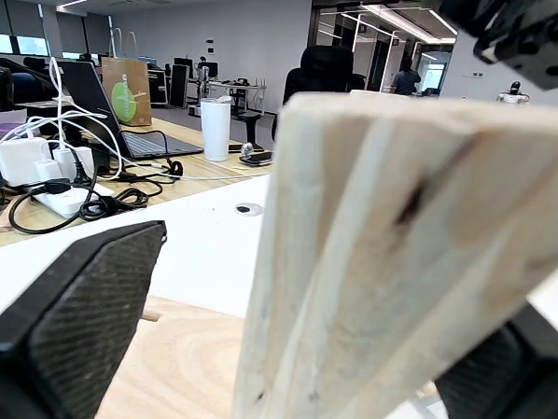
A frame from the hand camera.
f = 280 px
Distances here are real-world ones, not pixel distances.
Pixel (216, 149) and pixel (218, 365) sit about seventy-one centimetres from each other.
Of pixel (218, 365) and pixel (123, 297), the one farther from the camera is pixel (218, 365).
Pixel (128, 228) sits eight centimetres from the camera.
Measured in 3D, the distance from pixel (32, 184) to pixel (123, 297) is sixty centimetres.
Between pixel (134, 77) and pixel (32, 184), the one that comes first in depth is pixel (32, 184).
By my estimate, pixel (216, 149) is eighty-five centimetres from the camera.
